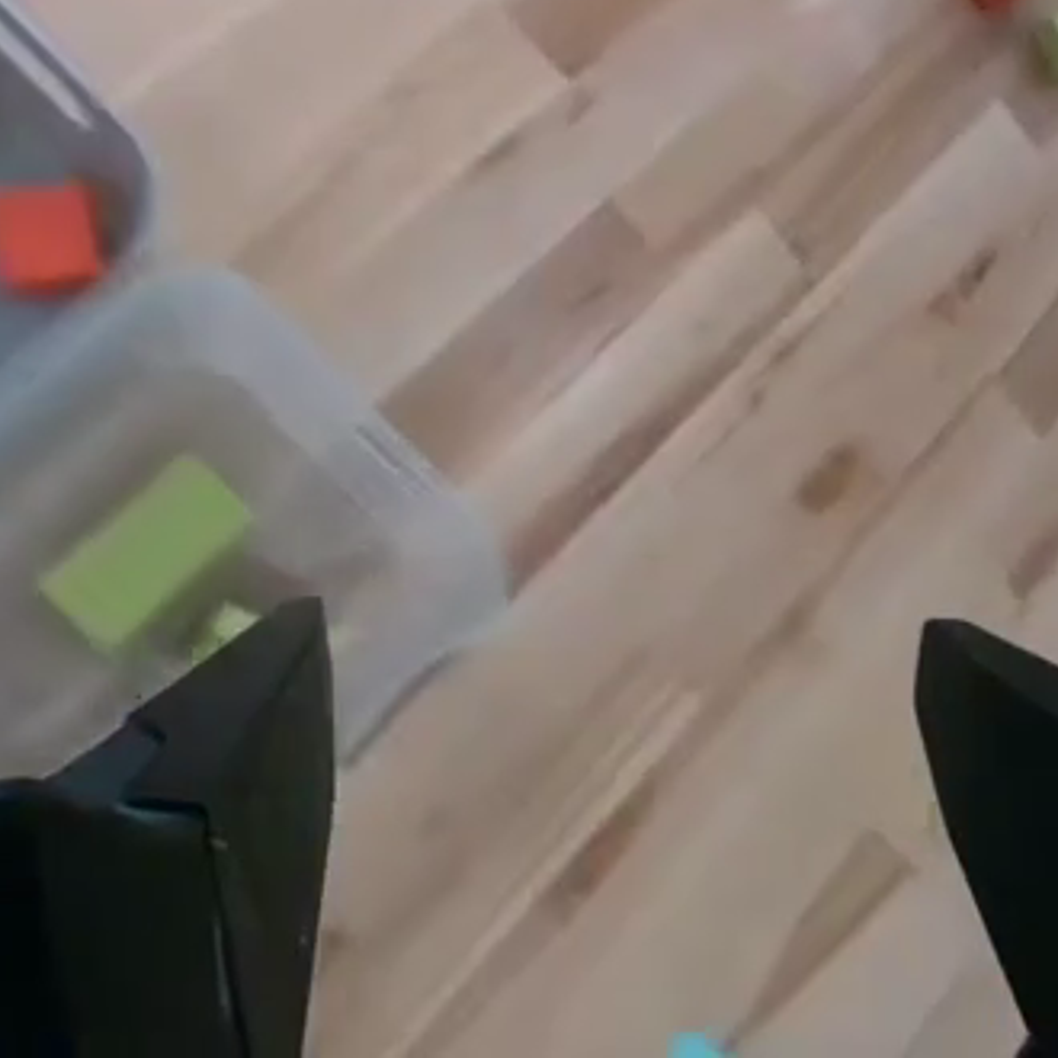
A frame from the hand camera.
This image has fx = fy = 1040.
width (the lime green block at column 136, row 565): 34 millimeters.
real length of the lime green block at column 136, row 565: 63 millimeters.
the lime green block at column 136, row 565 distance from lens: 332 millimeters.
